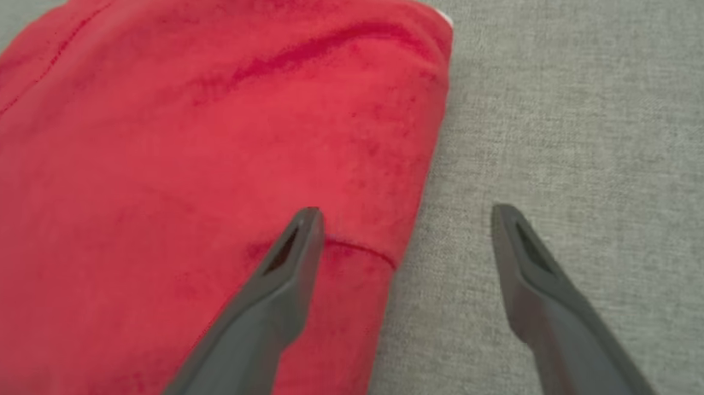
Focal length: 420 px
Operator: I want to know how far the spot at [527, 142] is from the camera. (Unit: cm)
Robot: ~14.2 cm
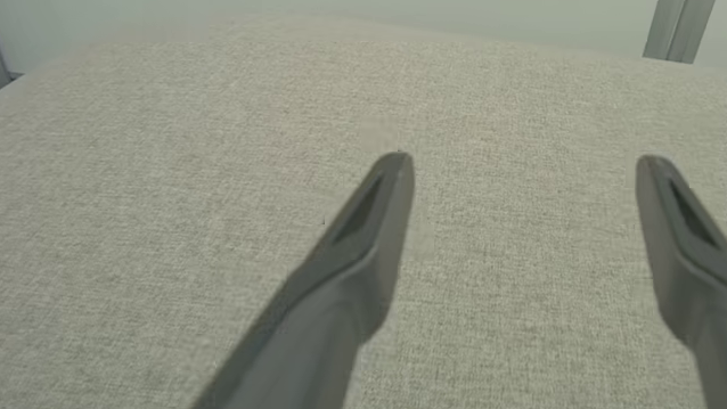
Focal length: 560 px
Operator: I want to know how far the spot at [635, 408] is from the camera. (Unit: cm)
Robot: ~18.9 cm
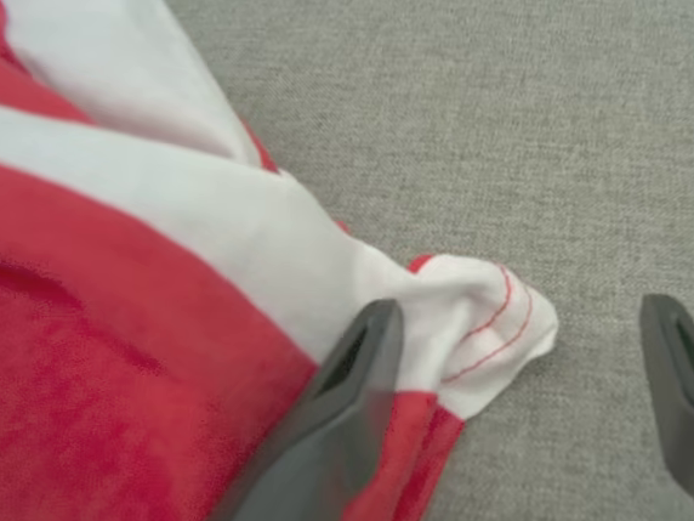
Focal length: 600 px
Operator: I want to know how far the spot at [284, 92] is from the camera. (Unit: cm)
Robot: ~17.9 cm
